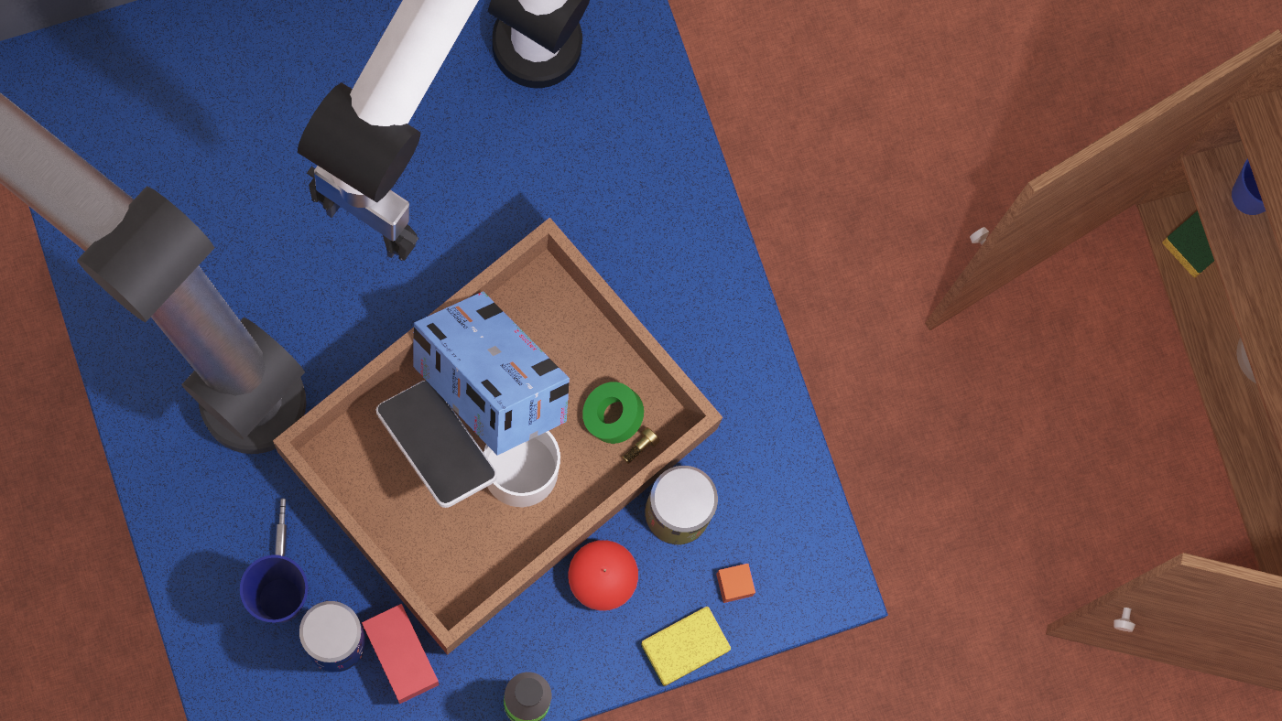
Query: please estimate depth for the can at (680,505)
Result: Around 9.7 ft.
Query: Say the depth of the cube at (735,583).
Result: Around 9.9 ft.
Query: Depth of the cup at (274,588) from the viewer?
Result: Around 9.9 ft.
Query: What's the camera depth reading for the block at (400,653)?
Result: Around 9.7 ft.
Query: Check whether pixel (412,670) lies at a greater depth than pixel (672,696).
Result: No.
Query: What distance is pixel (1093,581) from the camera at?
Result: Around 12.8 ft.
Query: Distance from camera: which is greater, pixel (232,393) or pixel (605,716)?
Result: Pixel (605,716).
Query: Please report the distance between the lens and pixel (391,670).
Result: Around 9.7 ft.
